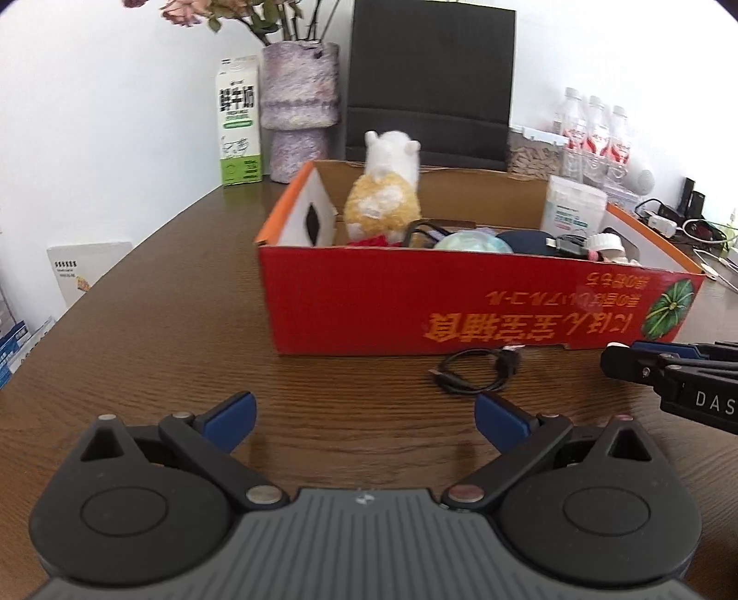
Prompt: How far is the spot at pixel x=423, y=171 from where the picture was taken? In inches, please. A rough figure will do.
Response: 14 in, roughly.

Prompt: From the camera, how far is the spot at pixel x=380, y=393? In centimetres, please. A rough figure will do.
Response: 18 cm.

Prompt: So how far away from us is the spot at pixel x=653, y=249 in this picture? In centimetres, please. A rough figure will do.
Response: About 23 cm from the camera.

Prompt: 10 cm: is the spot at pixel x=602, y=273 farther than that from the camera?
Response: Yes.

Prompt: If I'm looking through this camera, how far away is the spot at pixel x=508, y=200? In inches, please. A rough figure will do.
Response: Around 14 in.

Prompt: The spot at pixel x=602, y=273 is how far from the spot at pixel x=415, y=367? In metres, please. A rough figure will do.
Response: Somewhere around 0.12 m.

